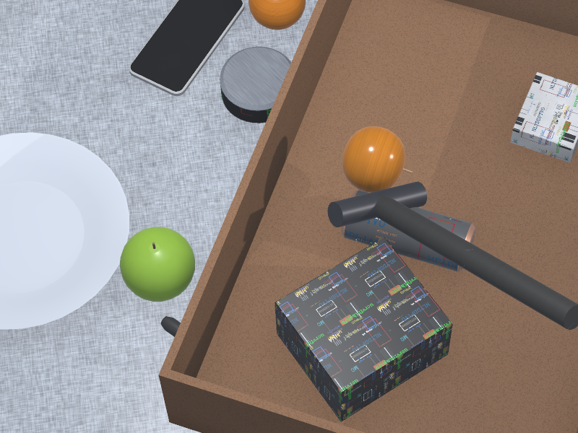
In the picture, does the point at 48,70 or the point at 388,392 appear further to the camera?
the point at 48,70

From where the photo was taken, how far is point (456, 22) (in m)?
1.894

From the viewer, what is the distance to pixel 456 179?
70.60 inches

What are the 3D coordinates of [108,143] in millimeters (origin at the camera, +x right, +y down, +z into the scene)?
(-201, -82, 1829)

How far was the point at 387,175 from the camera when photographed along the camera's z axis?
5.572ft

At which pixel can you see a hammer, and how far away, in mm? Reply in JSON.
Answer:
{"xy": [452, 247], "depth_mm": 1602}

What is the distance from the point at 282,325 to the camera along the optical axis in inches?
65.45

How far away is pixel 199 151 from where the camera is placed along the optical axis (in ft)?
5.973

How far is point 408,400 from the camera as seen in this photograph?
1.669m

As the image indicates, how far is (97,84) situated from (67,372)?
1.168ft

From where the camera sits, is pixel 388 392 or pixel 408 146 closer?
pixel 388 392

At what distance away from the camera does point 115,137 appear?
1.832 metres

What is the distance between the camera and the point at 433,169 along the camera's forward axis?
1.800m

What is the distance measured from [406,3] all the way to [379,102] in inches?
5.56

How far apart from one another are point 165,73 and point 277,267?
27.6 centimetres

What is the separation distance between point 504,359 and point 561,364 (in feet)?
0.191

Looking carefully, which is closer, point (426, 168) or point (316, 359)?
point (316, 359)

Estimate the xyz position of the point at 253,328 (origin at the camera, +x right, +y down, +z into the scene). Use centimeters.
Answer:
(-3.6, 11.7, 171.2)
